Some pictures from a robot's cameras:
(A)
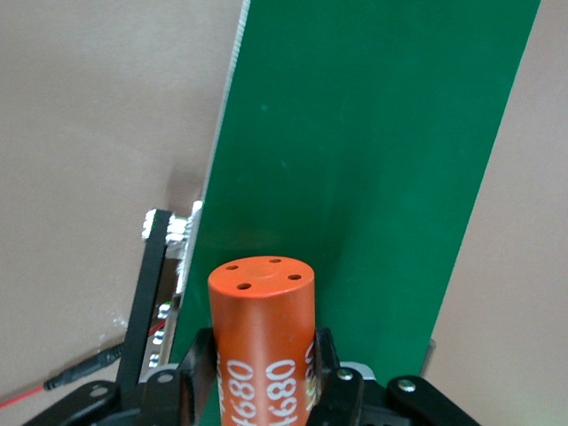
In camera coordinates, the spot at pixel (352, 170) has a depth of 175mm.
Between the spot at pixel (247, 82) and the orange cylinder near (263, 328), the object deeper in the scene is the spot at pixel (247, 82).
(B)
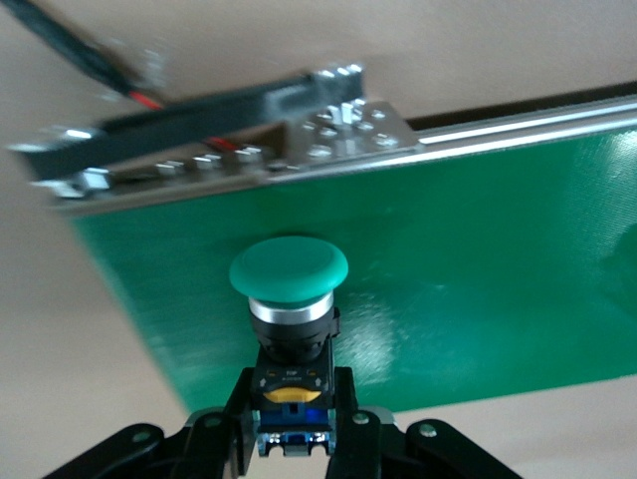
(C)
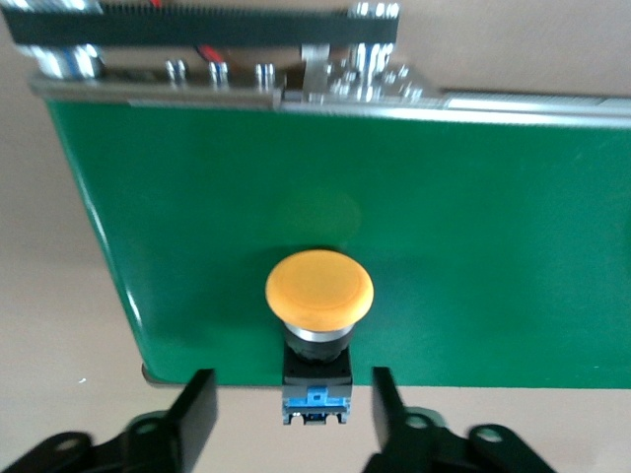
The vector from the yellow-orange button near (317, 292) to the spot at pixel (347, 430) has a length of 287mm.
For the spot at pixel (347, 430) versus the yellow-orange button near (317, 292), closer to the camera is the yellow-orange button near (317, 292).
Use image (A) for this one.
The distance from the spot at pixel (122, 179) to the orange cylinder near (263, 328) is 149mm.
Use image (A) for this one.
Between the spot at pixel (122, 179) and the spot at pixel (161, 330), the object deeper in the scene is the spot at pixel (122, 179).
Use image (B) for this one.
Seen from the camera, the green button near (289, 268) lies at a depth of 128mm.
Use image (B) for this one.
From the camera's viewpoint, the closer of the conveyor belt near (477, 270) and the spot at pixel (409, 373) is the conveyor belt near (477, 270).
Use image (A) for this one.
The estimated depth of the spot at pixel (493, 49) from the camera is 177mm.
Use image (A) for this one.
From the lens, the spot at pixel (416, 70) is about 172mm away.
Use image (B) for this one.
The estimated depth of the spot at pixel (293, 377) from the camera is 129mm.
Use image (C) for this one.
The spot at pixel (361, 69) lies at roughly 143mm from the camera.
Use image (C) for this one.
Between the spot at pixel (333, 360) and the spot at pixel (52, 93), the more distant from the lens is the spot at pixel (333, 360).
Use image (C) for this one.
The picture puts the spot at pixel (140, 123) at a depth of 126mm.
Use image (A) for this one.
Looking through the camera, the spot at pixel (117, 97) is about 208mm away.
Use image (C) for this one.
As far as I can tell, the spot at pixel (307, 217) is 147mm from the camera.
